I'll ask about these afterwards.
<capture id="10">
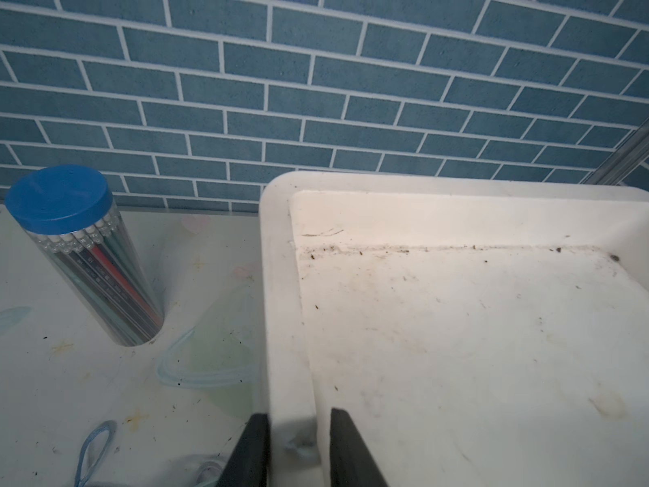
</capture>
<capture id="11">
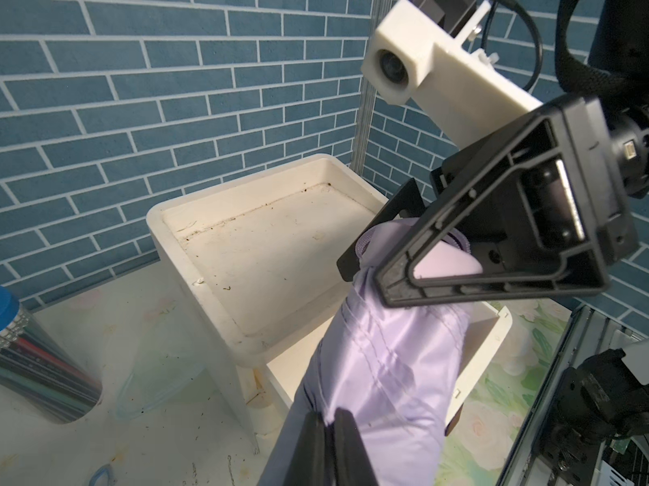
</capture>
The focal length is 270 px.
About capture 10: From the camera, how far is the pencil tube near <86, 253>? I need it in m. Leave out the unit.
0.214
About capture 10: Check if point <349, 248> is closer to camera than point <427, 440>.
No
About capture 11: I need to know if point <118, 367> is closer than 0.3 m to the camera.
No
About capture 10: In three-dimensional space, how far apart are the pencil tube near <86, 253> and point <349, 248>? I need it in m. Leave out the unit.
0.224
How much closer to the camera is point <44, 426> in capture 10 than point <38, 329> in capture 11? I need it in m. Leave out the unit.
0.067
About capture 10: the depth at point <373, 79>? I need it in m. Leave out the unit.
0.421
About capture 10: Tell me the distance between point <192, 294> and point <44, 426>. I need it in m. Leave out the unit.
0.199
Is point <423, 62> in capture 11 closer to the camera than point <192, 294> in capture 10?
Yes
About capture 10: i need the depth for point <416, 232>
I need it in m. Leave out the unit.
0.164
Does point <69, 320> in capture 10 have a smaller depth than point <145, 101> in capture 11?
Yes
